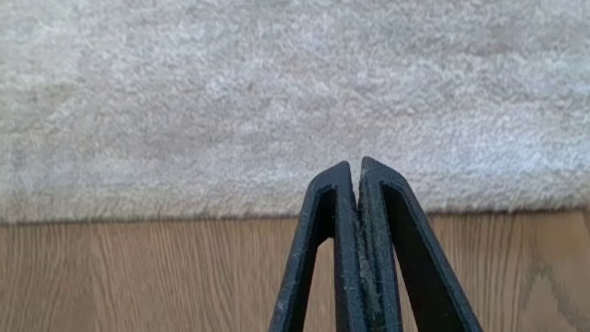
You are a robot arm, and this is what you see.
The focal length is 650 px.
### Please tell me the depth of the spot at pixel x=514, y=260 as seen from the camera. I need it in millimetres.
553

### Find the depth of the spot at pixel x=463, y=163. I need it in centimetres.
54.0

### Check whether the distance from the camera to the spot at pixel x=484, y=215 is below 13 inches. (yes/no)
No

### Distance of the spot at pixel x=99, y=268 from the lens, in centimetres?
57.6

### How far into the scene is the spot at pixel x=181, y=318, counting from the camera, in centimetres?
57.3

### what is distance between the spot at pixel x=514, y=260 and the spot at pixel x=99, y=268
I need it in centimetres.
36.5

